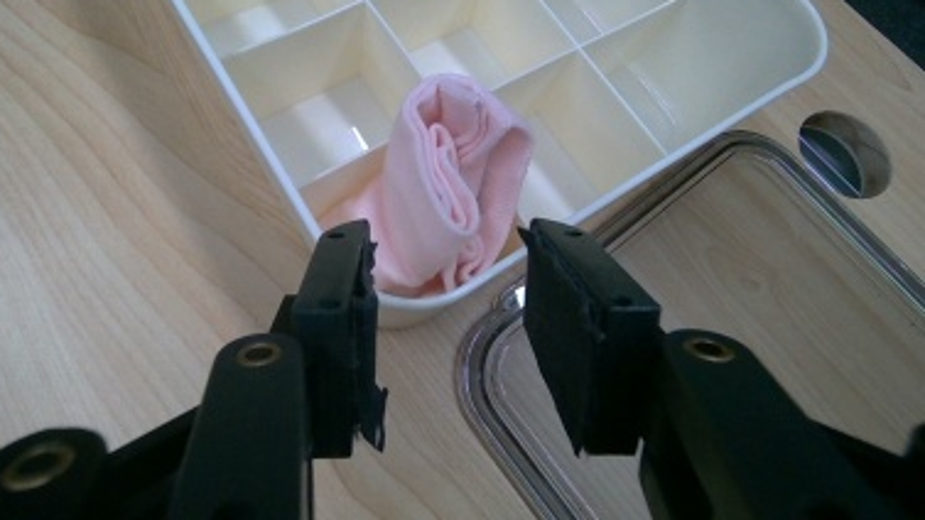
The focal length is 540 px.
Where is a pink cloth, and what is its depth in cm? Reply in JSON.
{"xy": [437, 202], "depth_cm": 16.0}
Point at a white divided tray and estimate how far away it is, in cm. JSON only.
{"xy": [636, 35], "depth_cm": 23.2}
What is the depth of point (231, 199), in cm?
22.3
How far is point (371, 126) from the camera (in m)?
0.24
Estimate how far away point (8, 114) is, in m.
0.23
